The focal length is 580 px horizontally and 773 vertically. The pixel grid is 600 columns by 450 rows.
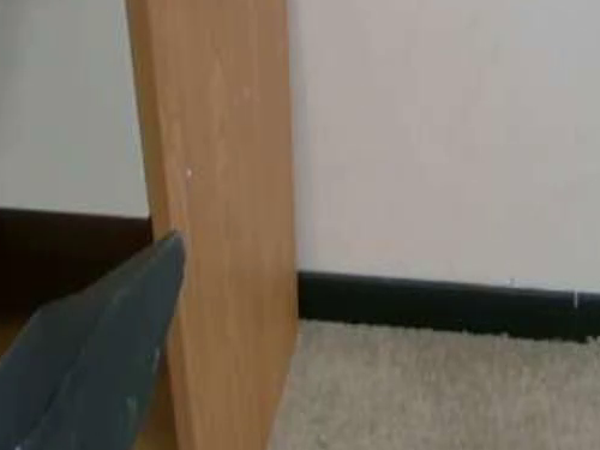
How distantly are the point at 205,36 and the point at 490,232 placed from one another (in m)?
0.455

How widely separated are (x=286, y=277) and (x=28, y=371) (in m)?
0.611

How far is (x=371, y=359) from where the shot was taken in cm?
75.5

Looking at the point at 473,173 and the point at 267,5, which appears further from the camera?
the point at 473,173

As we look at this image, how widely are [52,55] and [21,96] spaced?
0.032 meters

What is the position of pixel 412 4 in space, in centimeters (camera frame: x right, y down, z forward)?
(12.8, -19.0, 65.0)

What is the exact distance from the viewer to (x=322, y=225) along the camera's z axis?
0.773m

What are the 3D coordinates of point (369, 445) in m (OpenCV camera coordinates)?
(0.077, 0.182, 0.652)

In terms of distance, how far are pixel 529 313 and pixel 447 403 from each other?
0.170 metres

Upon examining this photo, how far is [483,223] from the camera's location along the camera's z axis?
73.6 cm

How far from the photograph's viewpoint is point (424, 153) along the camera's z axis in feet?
2.339

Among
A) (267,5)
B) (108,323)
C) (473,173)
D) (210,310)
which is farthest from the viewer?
(473,173)

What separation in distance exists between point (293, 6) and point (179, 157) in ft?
1.052

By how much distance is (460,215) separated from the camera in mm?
737

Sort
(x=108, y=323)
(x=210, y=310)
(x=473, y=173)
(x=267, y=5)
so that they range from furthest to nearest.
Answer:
(x=473, y=173) → (x=267, y=5) → (x=210, y=310) → (x=108, y=323)

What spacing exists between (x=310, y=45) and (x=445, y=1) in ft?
0.532

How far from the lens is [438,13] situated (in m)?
0.649

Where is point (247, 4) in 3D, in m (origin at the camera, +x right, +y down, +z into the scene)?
(-0.045, -0.146, 0.515)

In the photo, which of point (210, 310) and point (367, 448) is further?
point (367, 448)

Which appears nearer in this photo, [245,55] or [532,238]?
[245,55]

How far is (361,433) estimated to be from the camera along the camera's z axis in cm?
66.4

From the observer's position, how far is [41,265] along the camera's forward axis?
0.782 metres

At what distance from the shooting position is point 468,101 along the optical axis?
0.680 metres
